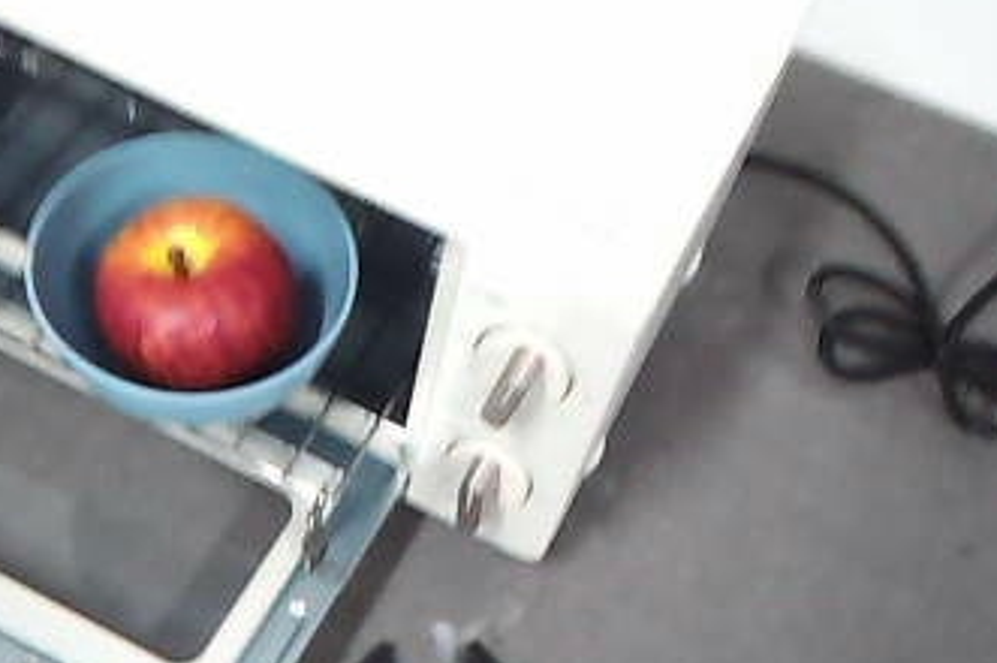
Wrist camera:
Prompt: If the apple were shoved to the right across the picture, would it head toward the edge or the middle?
Response: the middle

Prompt: Would the NumPy slice img[:, :img.shape[1] // 2] include the blue bowl at (143, 173)?
Response: yes

